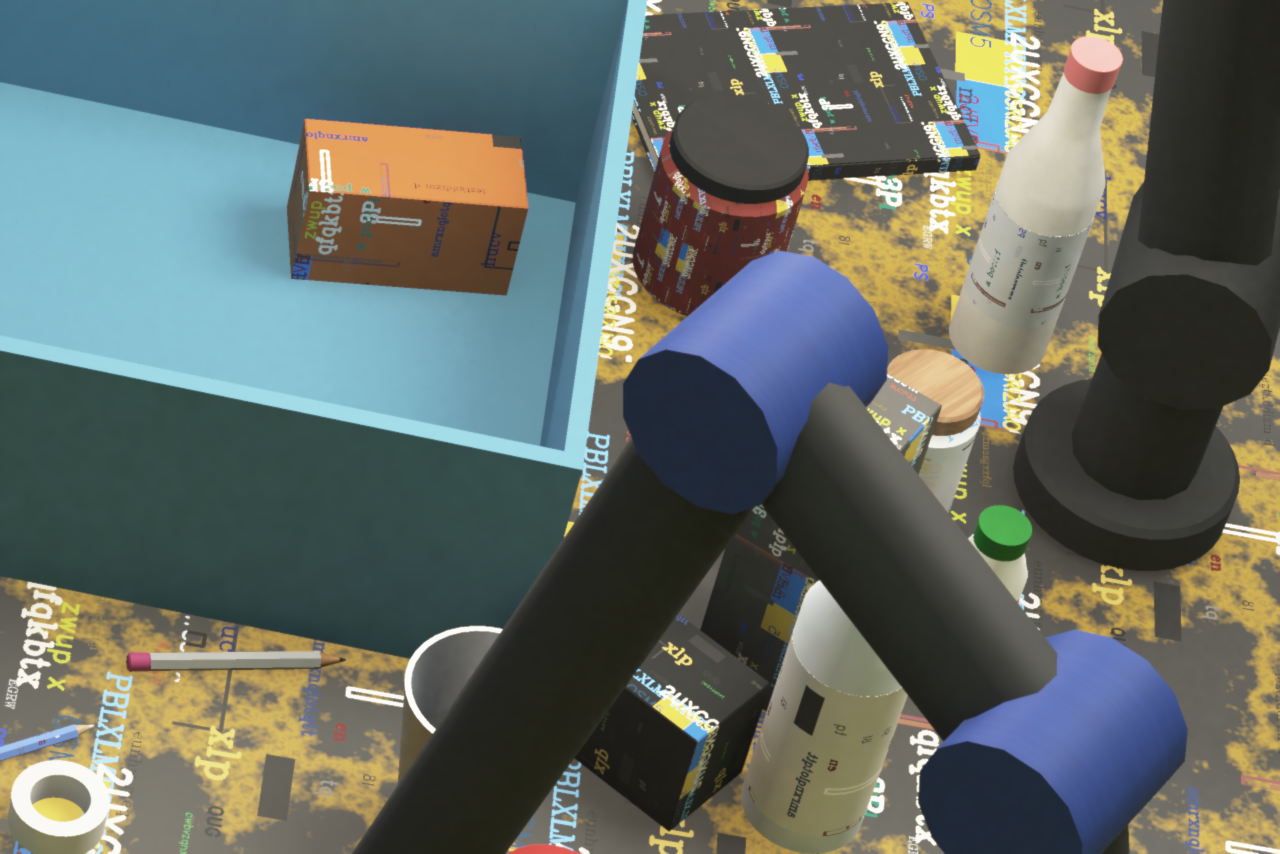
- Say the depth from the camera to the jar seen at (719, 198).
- 2.91 m
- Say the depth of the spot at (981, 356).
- 2.99 m
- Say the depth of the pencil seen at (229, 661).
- 2.71 m
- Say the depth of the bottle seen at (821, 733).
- 2.64 m
